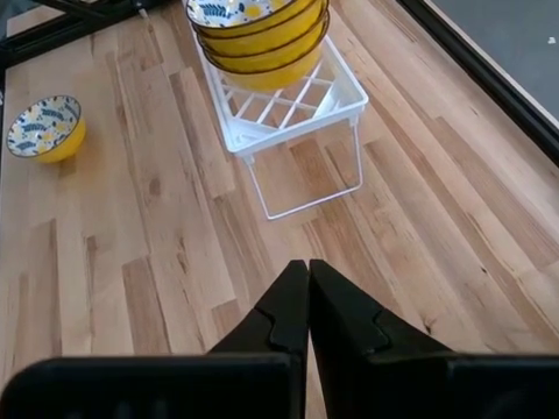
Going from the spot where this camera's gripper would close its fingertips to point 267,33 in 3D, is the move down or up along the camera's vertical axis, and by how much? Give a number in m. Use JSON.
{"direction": "up", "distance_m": 0.154}

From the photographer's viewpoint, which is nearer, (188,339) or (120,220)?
(188,339)

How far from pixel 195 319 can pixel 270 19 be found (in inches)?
12.74

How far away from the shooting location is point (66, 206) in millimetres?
553

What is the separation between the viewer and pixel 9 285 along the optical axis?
50.6cm

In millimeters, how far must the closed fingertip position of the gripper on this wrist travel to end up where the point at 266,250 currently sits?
353

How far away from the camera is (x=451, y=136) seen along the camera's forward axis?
0.489m

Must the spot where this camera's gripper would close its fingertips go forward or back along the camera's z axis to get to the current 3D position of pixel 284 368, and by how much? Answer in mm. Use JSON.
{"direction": "back", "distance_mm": 75}

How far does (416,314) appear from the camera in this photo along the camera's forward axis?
0.394m

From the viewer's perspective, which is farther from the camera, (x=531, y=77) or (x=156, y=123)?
(x=531, y=77)

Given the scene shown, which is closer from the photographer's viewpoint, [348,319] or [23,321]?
[348,319]

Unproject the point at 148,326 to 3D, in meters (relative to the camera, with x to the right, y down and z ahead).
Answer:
(-0.154, 0.138, 0.442)

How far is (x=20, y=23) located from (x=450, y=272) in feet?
3.193

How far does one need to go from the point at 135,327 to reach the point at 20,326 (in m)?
0.162

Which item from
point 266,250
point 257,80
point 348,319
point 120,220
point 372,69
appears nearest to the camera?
point 348,319

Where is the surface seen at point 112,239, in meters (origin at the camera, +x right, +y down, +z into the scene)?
(-0.228, 0.040, 0.511)

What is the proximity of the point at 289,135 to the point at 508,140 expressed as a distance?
301 millimetres

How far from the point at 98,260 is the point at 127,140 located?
0.202 meters

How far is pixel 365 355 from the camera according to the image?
5.8 cm

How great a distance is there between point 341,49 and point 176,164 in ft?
1.046

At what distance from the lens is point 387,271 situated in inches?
16.62

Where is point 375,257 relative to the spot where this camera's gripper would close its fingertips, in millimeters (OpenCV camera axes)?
(100, 37, 323)

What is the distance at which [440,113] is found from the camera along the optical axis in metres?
0.510

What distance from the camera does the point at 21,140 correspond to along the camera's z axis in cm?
58.9

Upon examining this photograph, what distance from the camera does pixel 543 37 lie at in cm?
159.6

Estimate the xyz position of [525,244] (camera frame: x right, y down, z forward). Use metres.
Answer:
(0.265, 0.038, 0.407)

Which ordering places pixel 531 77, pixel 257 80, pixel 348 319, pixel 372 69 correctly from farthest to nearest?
1. pixel 531 77
2. pixel 372 69
3. pixel 257 80
4. pixel 348 319
